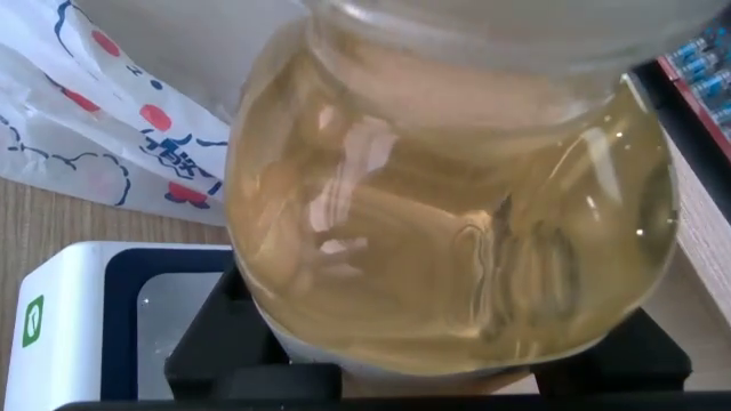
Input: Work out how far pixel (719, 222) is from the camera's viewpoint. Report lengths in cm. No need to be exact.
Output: about 20 cm
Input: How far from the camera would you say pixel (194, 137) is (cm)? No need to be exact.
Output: about 19 cm
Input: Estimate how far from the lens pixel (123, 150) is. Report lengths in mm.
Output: about 202 mm
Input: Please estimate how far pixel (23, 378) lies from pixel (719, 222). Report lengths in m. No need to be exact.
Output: about 0.33 m
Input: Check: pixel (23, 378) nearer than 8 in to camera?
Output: yes
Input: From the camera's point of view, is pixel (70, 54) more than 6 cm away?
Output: yes
